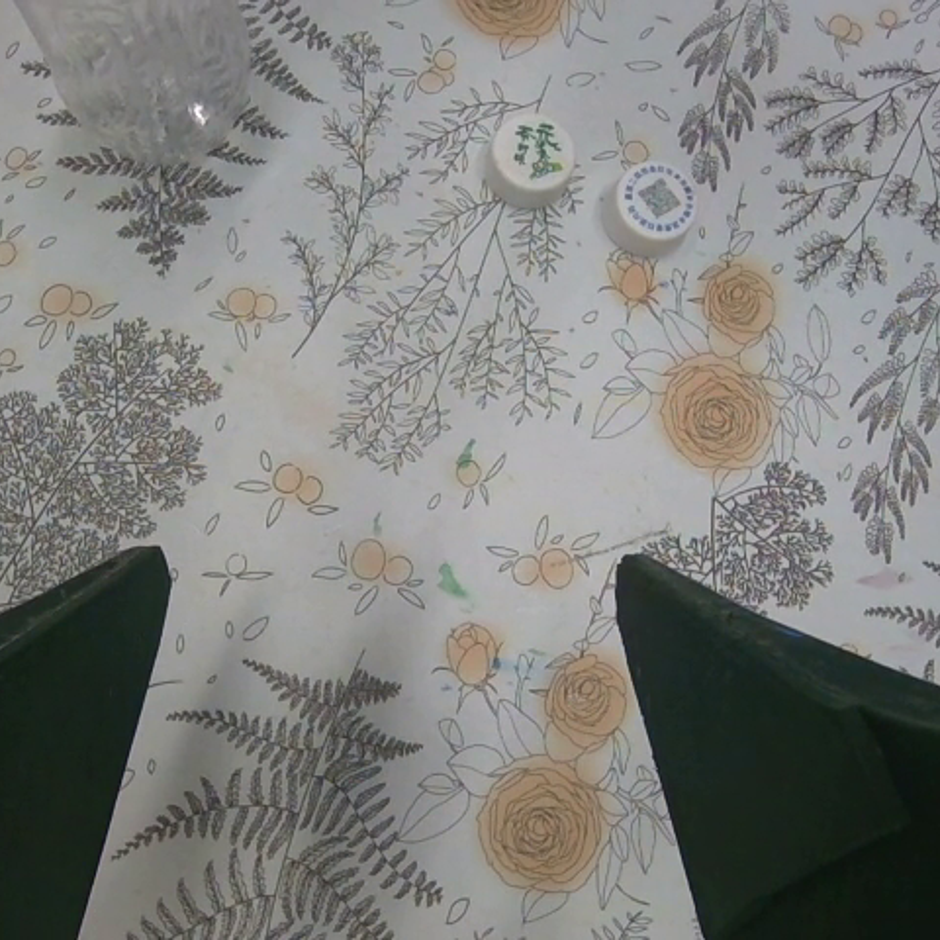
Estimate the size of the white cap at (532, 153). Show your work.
Actual span ≈ 3.1 cm
Opposite edges: (515, 207), (545, 117)
Span in pixels = √((545 - 515)² + (207 - 117)²) = 95 px
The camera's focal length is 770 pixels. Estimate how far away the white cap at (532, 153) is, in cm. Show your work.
Depth = focal length · actual span / span in pixels = 770 · 3.1 / 95 = 25.1 cm
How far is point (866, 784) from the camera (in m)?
0.071
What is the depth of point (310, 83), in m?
0.267
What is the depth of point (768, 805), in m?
0.090
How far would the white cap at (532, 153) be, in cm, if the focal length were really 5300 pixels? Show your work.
Depth = focal length · actual span / span in pixels = 5300 · 3.1 / 95 = 172.9 cm
